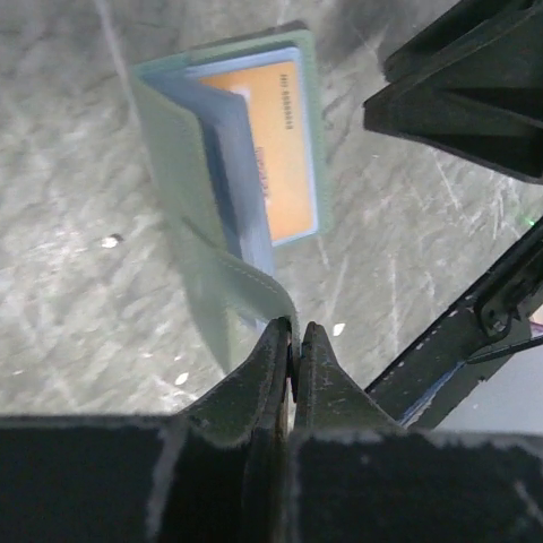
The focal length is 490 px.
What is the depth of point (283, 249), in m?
0.27
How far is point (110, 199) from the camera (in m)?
0.21
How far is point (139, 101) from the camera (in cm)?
19.6
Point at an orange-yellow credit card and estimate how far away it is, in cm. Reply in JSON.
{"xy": [267, 84], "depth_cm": 22.5}
